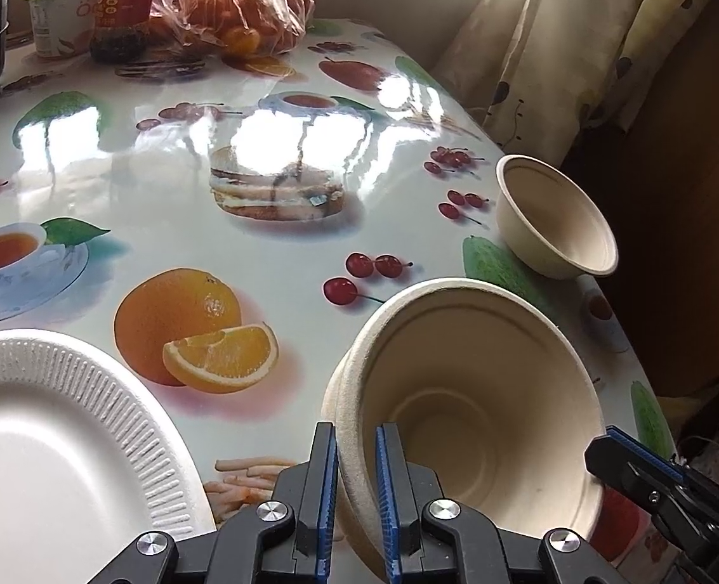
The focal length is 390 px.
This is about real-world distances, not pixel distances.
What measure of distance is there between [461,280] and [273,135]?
0.206m

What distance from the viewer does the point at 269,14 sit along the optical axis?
333 millimetres

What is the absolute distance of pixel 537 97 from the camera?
1.659ft

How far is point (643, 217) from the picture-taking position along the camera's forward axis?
2.514 ft

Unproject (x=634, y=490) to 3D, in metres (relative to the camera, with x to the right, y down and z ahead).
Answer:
(0.115, 0.077, 0.115)

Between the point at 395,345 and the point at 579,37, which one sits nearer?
the point at 395,345

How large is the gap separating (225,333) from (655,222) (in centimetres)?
98.8

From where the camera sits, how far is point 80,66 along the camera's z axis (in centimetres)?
26.7

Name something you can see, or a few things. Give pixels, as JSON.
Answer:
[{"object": "empty plate", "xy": [19, 493]}]

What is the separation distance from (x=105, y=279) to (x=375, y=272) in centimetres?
15.7

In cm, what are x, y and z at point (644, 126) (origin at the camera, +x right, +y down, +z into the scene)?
(71.2, -44.1, 72.4)

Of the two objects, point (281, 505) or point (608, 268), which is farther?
point (608, 268)

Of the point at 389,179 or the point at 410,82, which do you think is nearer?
the point at 389,179

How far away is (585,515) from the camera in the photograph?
12.6cm

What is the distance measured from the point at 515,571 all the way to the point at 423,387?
4.42 inches

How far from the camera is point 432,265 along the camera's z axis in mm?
265

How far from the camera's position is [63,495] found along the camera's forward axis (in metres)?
0.108

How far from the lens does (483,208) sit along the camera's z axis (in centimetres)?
33.2
